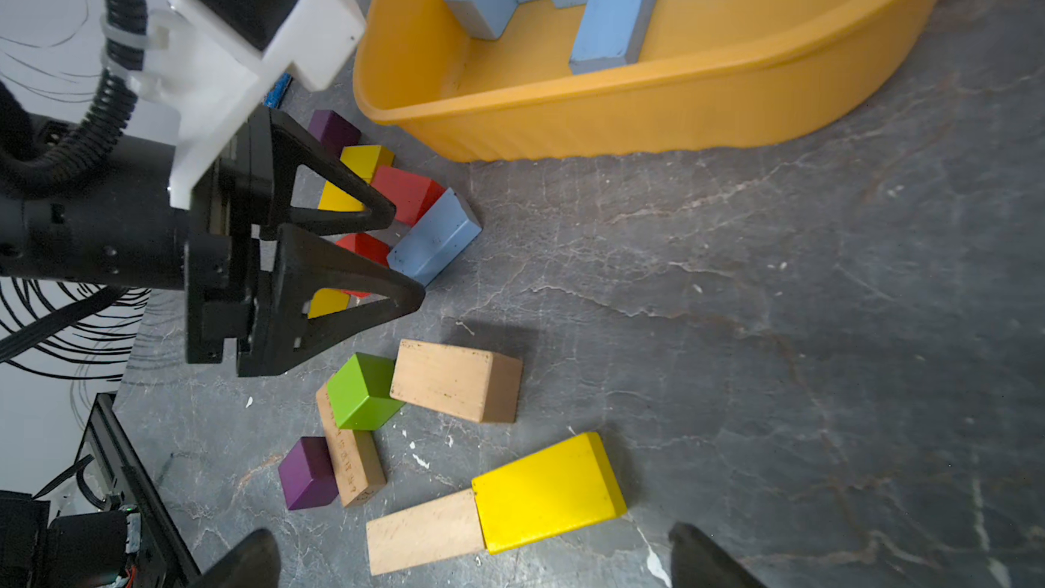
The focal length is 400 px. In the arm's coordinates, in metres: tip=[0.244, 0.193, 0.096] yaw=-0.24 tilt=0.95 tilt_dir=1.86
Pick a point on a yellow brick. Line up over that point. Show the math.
Yellow brick: at (546, 493)
Going straight down, the gripper lands at: (588, 513)
Gap right in the picture: about -0.017 m
Gap up in the picture: about 0.006 m
Picture right, in the arm's axes = (cos(yaw), sin(yaw)) = (cos(-0.24), sin(-0.24)) = (0.971, -0.238)
Picture up, in the arm's axes = (-sin(yaw), cos(yaw)) = (0.238, 0.971)
Move = gap right * picture right + gap up * picture up = -0.017 * (0.971, -0.238) + 0.006 * (0.238, 0.971) = (-0.015, 0.010) m
Target = tip + move = (0.244, 0.193) + (-0.015, 0.010) = (0.229, 0.203) m
Length of the move = sqrt((-0.015)^2 + 0.010^2) = 0.018 m
Lined up to begin with (within 0.02 m)? 0.018 < 0.02, so yes
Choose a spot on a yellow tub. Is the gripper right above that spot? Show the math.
Yellow tub: at (627, 125)
Going straight down, the gripper lands at: (588, 513)
Gap right in the picture: about 0.036 m
Gap up in the picture: about 0.131 m
Picture right, in the arm's axes = (cos(yaw), sin(yaw)) = (cos(-0.24), sin(-0.24)) = (0.971, -0.238)
Picture up, in the arm's axes = (-sin(yaw), cos(yaw)) = (0.238, 0.971)
Move = gap right * picture right + gap up * picture up = 0.036 * (0.971, -0.238) + 0.131 * (0.238, 0.971) = (0.066, 0.119) m
Target = tip + move = (0.244, 0.193) + (0.066, 0.119) = (0.310, 0.312) m
Length of the move = sqrt(0.066^2 + 0.119^2) = 0.136 m
Lined up (within 0.02 m)? 0.136 >= 0.02, so no
